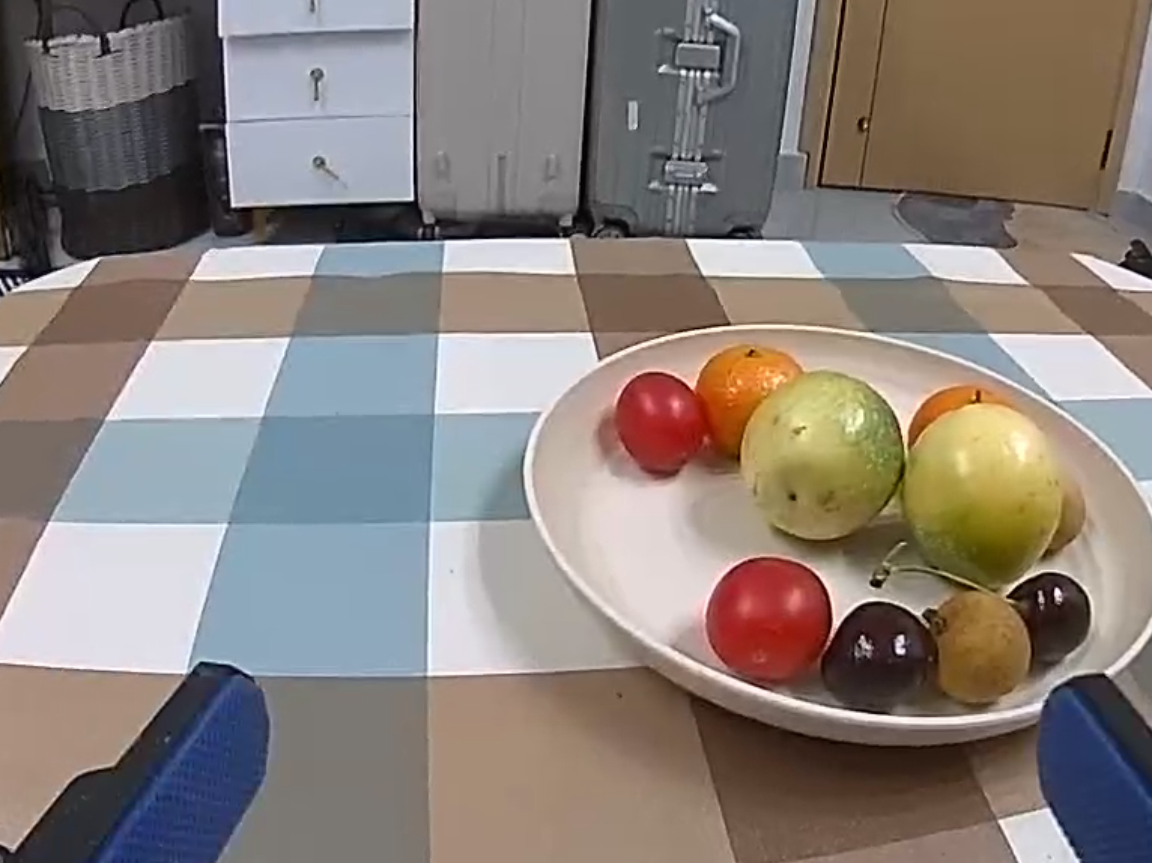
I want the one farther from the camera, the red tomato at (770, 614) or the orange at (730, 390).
The orange
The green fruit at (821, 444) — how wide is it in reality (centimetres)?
5.0 cm
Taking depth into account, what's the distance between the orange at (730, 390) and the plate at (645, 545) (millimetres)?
65 mm
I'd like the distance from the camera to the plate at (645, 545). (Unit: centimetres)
28.4 cm
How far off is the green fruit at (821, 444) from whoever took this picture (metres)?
0.267 m
